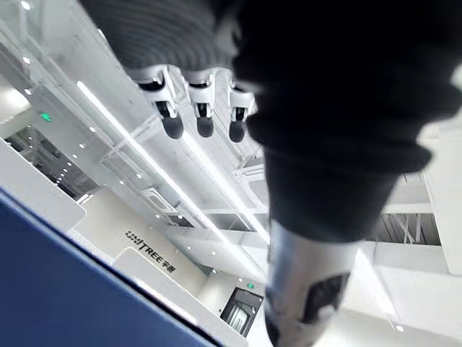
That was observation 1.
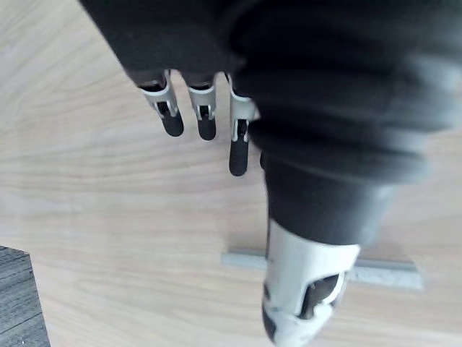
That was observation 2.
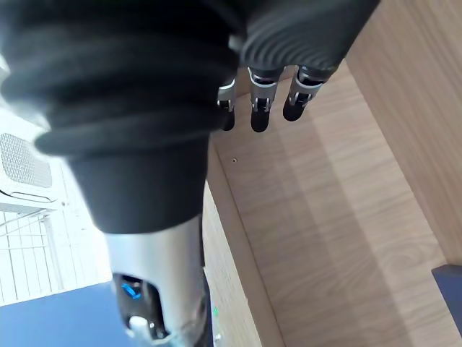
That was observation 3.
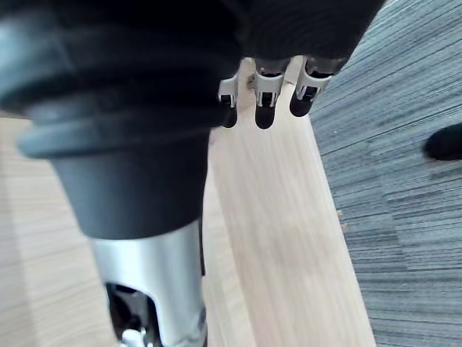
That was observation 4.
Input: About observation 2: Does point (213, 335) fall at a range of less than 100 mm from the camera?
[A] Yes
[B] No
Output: B
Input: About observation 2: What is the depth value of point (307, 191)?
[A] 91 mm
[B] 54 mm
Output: B
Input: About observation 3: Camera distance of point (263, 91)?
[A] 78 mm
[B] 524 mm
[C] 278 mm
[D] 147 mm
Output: D
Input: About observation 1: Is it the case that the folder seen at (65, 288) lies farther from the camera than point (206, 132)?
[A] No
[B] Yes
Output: A
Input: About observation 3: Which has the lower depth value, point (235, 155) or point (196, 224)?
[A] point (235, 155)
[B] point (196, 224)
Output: B
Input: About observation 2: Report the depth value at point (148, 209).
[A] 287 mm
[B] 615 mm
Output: A
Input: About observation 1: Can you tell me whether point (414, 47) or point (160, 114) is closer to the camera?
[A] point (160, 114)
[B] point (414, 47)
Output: B
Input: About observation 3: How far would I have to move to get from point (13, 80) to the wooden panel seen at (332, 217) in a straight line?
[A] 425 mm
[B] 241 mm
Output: A
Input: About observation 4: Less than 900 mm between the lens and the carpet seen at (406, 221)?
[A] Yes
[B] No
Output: A
